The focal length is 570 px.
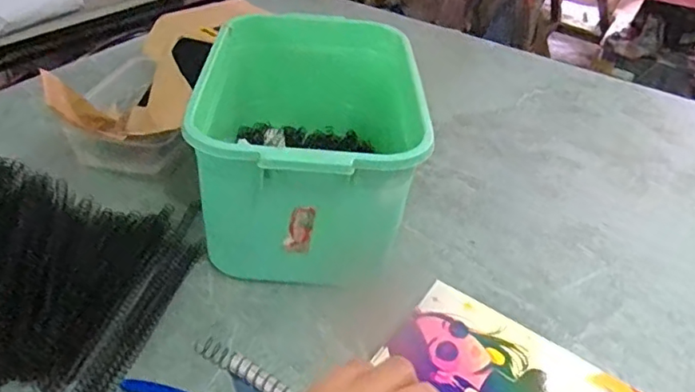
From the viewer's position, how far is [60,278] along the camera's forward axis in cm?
56.1

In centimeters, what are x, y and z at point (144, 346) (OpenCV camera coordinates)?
(-19.7, 14.5, 55.1)

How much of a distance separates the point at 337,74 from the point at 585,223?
382 mm

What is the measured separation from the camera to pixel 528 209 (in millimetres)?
785

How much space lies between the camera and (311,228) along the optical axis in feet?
1.867

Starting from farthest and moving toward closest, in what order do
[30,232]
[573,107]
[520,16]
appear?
[520,16] → [573,107] → [30,232]

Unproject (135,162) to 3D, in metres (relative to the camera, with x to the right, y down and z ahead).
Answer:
(-0.288, -0.046, 0.749)

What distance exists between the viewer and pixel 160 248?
0.649 metres

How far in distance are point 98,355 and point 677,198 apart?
0.775 m

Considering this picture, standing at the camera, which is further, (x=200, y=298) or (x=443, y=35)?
(x=443, y=35)

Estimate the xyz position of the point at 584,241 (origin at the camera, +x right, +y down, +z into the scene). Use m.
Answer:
(0.293, 0.054, 0.744)

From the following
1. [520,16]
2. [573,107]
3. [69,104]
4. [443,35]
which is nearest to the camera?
[69,104]

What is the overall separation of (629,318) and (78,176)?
70.8cm

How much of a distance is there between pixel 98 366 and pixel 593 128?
819 mm

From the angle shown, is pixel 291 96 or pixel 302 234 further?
pixel 291 96

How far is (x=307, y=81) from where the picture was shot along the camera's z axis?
0.789 m

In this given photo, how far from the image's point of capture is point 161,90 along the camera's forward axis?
76.7cm

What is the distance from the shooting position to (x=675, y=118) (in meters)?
1.043

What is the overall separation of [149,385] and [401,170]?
0.301 metres

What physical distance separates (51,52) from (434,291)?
1485 millimetres

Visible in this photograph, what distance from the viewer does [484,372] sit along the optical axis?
51.6 cm

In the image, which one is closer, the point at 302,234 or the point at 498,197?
the point at 302,234

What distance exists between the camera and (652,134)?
985 mm
